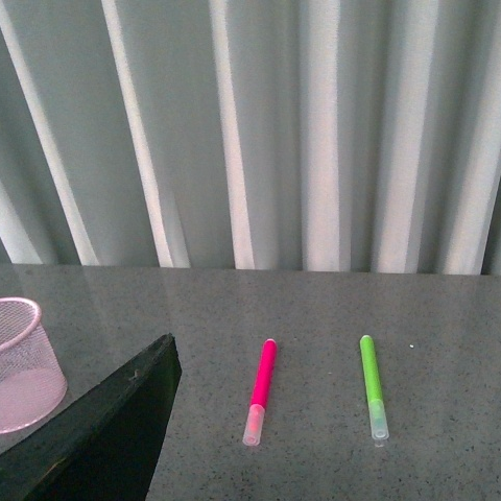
1. Fingertips to the magenta pen, what's the distance in inches? Reply in plain English.
The magenta pen sits 13.8 in from the gripper's fingertips.
2. How does the arm need to move the fingertips, in the gripper frame, to reach the cup in inches? Reply in plain English.
To bring the fingertips to the cup, the gripper must move 10.7 in left, 7.7 in down and 7.5 in forward.
